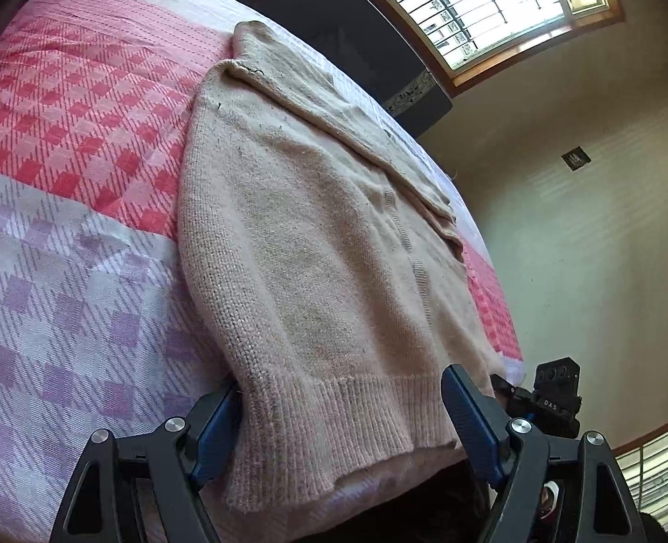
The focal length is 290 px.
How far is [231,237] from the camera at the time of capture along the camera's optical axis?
0.457 feet

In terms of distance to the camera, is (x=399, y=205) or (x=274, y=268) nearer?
(x=274, y=268)

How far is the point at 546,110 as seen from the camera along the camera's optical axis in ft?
4.581

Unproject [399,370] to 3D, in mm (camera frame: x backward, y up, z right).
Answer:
(-193, -71, 46)

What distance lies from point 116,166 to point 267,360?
0.124 m

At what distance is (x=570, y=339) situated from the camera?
1171mm

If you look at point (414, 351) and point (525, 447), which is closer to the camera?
point (525, 447)

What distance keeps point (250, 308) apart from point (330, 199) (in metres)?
0.126

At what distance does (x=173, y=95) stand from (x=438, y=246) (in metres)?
0.372

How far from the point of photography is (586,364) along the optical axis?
1057 millimetres

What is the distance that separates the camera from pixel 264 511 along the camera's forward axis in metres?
0.091

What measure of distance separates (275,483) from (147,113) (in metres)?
0.212

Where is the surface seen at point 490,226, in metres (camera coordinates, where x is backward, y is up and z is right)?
(-1.715, 0.317, 1.047)

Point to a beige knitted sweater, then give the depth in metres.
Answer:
(328, 253), 0.197 metres

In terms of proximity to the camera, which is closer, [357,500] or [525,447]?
[525,447]

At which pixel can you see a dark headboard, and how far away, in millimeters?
(370,43), 1002 millimeters

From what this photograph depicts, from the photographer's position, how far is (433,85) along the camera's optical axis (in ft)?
3.994

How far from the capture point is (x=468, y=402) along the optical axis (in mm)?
85

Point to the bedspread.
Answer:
(67, 262)

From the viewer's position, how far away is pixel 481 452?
0.068m
